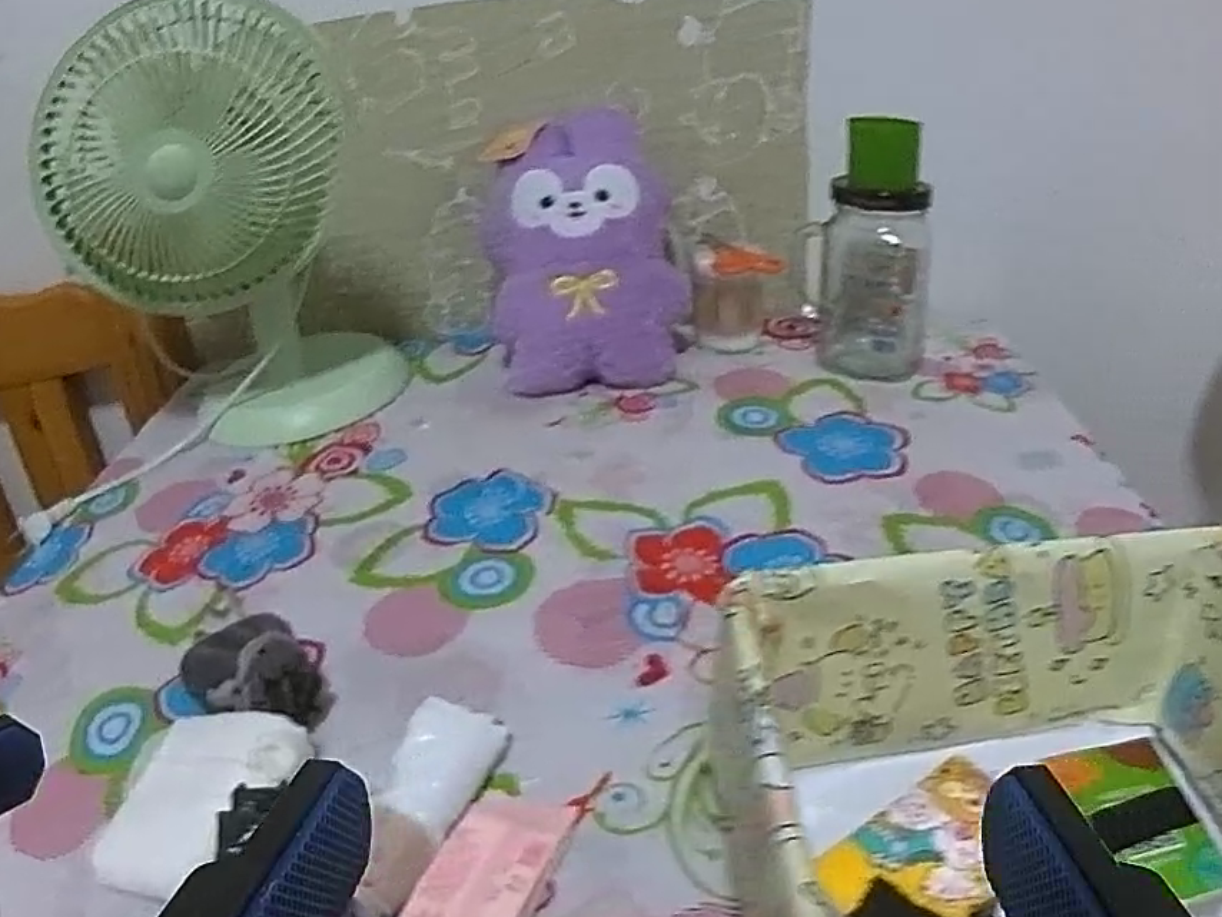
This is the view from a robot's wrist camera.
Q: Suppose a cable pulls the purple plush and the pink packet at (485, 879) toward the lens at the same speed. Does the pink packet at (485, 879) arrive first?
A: yes
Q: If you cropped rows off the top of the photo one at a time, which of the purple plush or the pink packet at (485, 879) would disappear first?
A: the purple plush
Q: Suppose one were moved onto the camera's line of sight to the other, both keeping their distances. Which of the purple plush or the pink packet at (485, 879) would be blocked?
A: the purple plush
